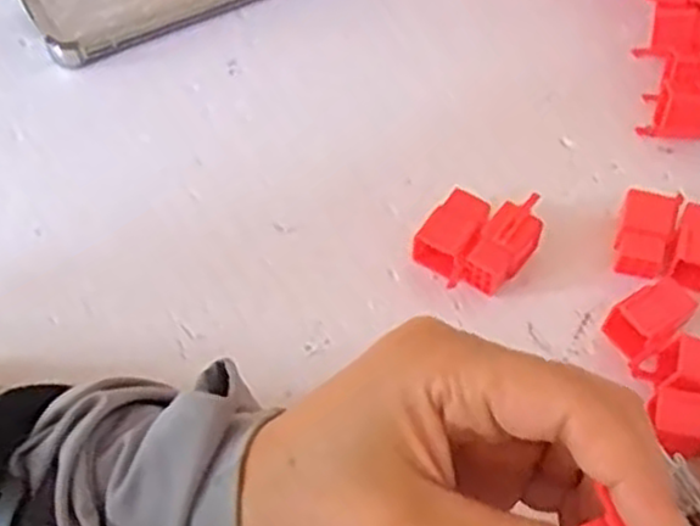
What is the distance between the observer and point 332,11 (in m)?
0.426

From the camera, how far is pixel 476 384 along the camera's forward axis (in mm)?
197

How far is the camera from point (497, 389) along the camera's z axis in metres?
0.196

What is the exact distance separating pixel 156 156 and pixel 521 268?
15.9 centimetres

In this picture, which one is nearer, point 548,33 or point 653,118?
point 653,118

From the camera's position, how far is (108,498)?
0.750ft

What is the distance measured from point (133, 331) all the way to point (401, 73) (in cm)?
16.2

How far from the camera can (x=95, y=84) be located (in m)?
0.410

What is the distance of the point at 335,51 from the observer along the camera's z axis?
0.409 meters

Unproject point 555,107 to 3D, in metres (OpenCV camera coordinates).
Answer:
(0.090, -0.066, 0.391)

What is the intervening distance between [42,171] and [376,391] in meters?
0.228

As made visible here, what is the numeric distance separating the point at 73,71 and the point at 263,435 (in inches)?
9.66

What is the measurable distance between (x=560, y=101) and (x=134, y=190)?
18.5 cm

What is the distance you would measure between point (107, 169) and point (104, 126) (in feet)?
0.084

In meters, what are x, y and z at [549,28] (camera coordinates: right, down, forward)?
(0.094, -0.106, 0.425)

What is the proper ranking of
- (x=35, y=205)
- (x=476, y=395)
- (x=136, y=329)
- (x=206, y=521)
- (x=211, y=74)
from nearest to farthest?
(x=476, y=395), (x=206, y=521), (x=136, y=329), (x=35, y=205), (x=211, y=74)

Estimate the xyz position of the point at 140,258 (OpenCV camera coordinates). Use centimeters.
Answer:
(-8.0, 0.0, 35.3)

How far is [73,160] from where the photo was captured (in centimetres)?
38.5

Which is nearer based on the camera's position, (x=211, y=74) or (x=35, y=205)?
(x=35, y=205)

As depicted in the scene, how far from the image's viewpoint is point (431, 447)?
0.201m

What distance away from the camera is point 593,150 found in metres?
0.378

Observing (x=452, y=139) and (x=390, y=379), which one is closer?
(x=390, y=379)

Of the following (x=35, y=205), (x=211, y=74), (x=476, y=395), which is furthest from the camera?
(x=211, y=74)
